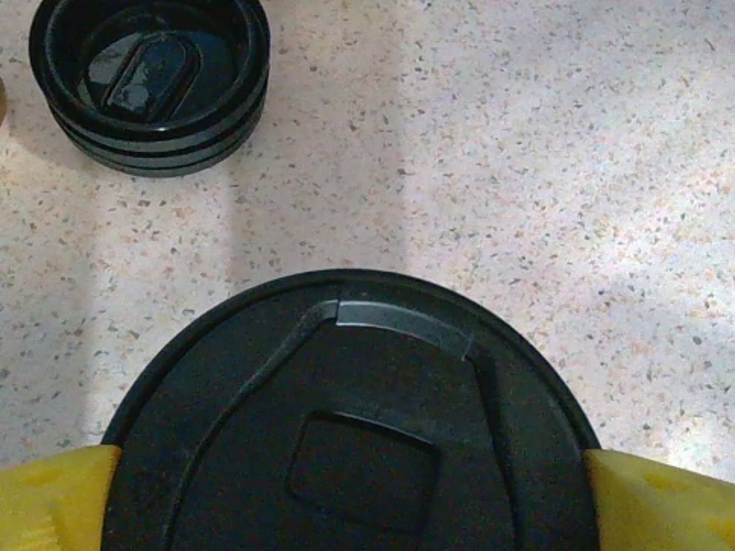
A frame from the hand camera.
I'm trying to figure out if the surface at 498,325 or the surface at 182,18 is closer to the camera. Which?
Should be the surface at 498,325.
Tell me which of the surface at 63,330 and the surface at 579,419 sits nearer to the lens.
Pretty sure it's the surface at 579,419.
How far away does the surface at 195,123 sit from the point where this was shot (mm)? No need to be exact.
I'd estimate 213 mm.
